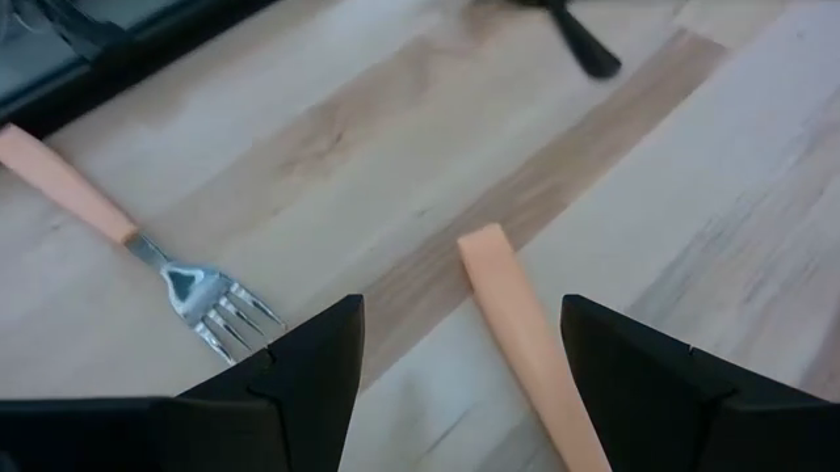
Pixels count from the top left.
Q: Suppose a hand presses on the camera-view right side of the handle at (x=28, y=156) and shoves it sideways; will the handle go away from the gripper or toward the gripper?
A: away from the gripper
Q: If the handle slid straight away from the gripper, which way would it move across this image, right or left?
A: left
